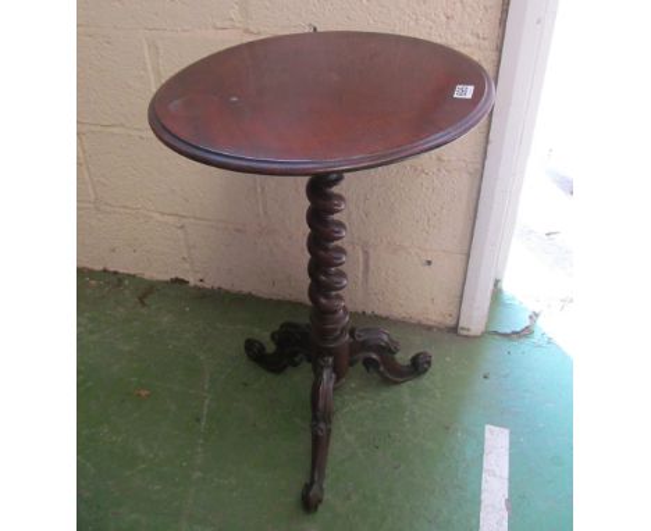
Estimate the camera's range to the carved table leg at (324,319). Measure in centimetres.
155.7 centimetres

